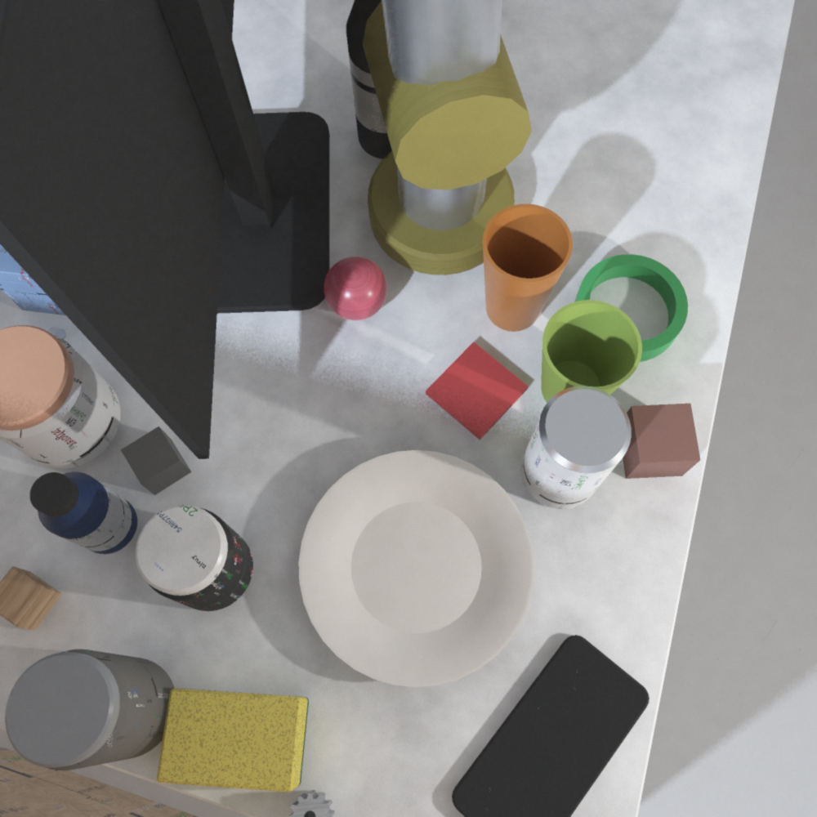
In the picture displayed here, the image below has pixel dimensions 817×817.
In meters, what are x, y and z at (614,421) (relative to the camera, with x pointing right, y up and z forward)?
(0.148, -0.009, 0.580)

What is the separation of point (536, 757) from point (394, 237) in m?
0.45

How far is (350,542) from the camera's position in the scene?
26.41 inches

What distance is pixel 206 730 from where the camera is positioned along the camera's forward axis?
0.59 meters

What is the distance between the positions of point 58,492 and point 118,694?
151 millimetres

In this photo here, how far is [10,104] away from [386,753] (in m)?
0.51

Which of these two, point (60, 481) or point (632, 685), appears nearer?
point (60, 481)

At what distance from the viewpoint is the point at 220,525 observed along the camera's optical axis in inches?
23.37

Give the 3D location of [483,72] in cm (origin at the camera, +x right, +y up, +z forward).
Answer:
(5.2, 23.4, 56.4)

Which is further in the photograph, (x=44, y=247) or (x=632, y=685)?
(x=632, y=685)

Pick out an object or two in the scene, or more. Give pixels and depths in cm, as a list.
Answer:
- sponge [234,740]: 58.8 cm
- jar [53,399]: 60.6 cm

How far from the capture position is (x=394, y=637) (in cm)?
64.3

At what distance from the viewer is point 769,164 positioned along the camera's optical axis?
1.86 m

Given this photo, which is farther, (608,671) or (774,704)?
(774,704)

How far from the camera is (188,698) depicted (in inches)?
23.54

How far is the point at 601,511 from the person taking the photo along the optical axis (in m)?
0.68

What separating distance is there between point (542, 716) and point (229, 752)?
0.23 meters

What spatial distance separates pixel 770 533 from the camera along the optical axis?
1575 mm
